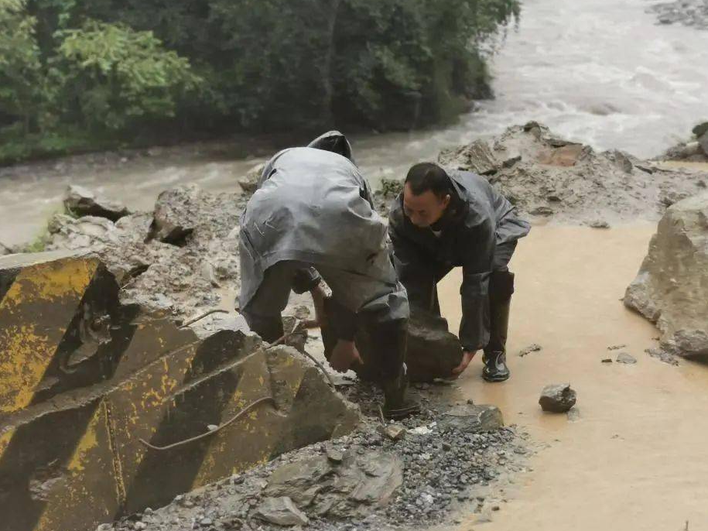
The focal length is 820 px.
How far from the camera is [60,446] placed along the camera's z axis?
8.40ft

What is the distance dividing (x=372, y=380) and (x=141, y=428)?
1.65 metres

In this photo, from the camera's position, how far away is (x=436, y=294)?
4.65 metres

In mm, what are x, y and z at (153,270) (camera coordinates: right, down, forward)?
(-1564, 39, 6387)

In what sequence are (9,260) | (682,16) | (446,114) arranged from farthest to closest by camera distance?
(682,16), (446,114), (9,260)

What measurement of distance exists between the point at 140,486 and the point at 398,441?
1137mm

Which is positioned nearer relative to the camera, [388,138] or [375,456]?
[375,456]

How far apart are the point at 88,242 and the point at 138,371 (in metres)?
4.64

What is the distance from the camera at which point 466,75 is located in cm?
1674

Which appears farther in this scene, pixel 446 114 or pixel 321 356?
pixel 446 114

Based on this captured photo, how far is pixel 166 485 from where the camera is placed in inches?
111

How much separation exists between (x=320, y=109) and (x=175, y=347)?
38.5 feet

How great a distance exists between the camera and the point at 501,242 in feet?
14.5

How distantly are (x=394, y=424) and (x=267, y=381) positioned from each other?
2.63 ft

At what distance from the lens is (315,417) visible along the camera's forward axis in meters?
3.20

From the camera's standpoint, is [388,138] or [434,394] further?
[388,138]

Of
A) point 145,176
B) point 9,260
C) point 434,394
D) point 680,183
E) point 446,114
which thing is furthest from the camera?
point 446,114

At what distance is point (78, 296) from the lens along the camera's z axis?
2514 mm

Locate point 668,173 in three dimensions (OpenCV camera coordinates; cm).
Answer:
(355, -104, 931)

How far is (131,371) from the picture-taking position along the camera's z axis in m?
2.70

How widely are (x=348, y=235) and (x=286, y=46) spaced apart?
423 inches

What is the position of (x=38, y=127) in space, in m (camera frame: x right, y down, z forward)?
(-5.02, -2.19, 12.98)

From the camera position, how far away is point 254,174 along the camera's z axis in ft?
27.7
